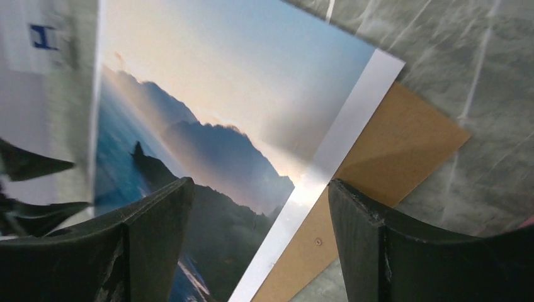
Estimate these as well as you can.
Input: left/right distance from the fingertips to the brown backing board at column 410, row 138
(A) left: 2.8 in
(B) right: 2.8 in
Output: B
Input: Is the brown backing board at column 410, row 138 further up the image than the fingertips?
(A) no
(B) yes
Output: B
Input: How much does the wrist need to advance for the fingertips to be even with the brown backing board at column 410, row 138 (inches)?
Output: 0.2 in
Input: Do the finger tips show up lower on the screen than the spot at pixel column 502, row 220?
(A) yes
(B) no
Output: B
